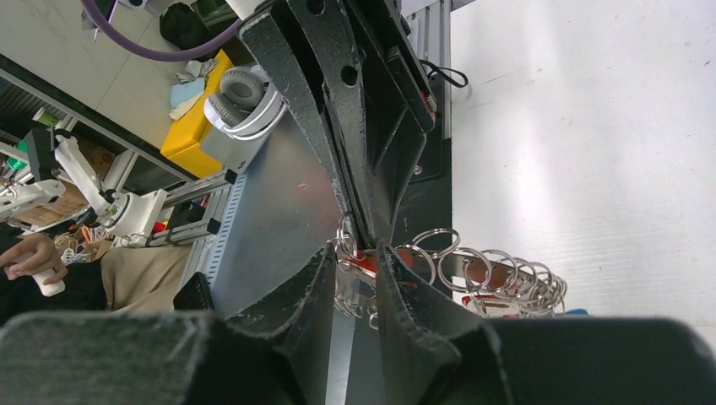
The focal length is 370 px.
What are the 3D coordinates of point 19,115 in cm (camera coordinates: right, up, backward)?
(-200.6, 53.5, -213.8)

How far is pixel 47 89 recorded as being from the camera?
2.012 meters

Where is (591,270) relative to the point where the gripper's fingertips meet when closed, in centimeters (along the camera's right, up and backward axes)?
(21.9, -4.3, -18.9)

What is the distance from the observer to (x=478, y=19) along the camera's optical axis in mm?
600

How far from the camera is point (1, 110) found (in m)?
2.097

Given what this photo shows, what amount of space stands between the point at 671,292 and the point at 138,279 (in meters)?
0.935

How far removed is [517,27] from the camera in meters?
0.542

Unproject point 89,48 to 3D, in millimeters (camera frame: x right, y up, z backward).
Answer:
(-1603, 934, -2145)

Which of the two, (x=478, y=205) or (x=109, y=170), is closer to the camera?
(x=478, y=205)

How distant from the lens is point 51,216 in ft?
8.464

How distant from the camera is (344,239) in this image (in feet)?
0.581

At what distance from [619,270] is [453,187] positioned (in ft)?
0.657

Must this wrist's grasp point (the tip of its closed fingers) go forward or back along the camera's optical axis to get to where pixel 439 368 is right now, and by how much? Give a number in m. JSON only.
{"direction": "back", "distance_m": 0.104}

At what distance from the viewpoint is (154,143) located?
8.046 ft

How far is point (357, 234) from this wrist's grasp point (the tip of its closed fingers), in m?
0.023

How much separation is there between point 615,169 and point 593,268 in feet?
0.360

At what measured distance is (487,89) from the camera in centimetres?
51.6

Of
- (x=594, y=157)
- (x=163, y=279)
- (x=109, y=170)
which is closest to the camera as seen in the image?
(x=594, y=157)

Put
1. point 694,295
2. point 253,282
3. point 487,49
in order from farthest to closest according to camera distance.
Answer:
1. point 253,282
2. point 487,49
3. point 694,295

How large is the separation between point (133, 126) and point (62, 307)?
6.288 feet

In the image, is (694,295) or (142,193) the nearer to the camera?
(694,295)

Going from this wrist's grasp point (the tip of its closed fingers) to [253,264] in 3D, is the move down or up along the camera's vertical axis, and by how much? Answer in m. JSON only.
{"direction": "down", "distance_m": 0.085}

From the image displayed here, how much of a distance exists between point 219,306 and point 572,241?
1.795 feet

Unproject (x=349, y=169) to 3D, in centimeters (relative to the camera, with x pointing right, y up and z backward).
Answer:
(-0.4, 1.7, -17.2)

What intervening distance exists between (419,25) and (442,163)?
33.5 centimetres

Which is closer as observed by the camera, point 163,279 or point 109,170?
point 163,279

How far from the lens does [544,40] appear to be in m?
0.500
